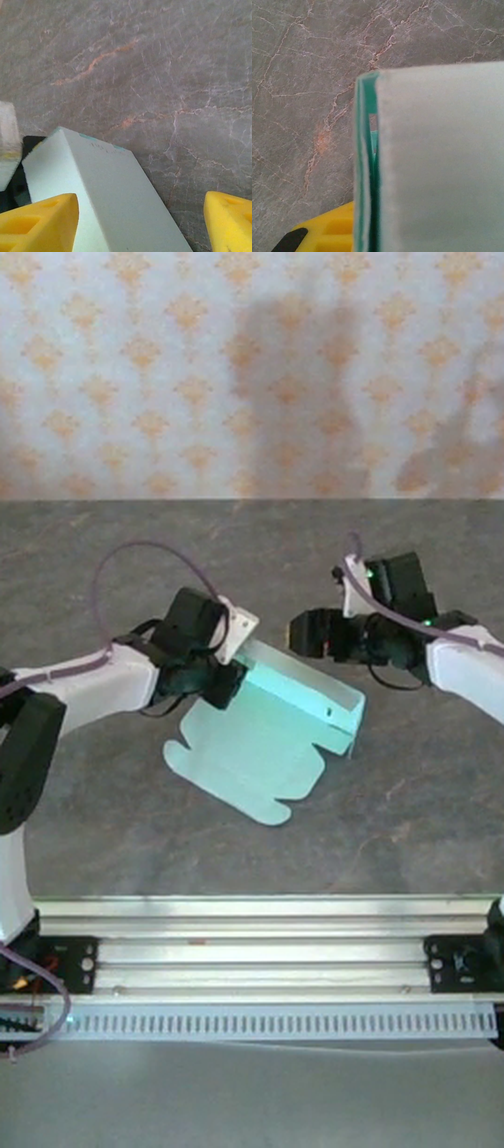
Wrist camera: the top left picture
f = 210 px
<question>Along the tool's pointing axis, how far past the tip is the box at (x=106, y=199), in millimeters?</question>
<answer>Approx. 31 mm.</answer>
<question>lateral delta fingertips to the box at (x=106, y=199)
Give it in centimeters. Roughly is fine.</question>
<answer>2 cm left to line up with the box at (x=106, y=199).</answer>
